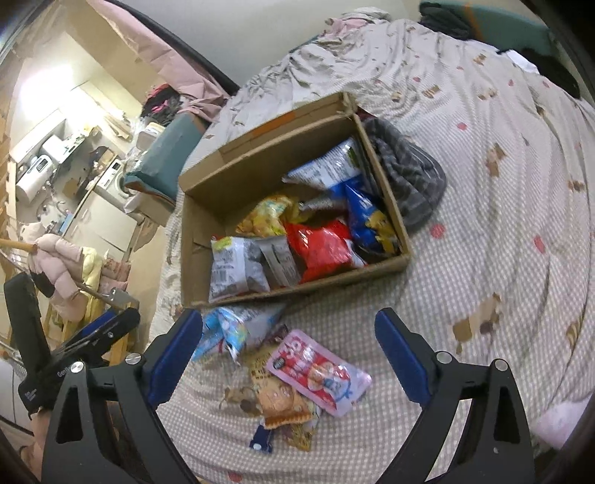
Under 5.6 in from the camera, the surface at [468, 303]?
No.
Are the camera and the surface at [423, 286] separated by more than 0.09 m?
Yes.
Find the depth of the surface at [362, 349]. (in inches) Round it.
9 in.
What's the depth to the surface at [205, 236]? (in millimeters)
362 mm.
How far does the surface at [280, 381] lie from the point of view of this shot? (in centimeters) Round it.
24 cm.
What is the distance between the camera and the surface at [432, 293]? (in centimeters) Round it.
21 cm.
